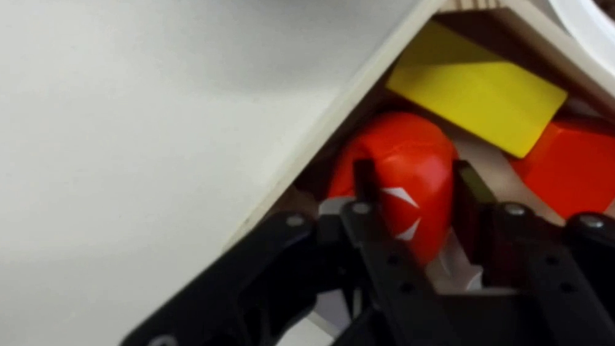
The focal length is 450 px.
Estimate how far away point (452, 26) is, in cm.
17.4
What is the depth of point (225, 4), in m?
0.204
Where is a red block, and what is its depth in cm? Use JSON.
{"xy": [579, 162], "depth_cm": 16.2}
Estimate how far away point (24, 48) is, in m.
0.225
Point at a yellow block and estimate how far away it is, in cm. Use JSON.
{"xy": [478, 88], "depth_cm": 16.7}
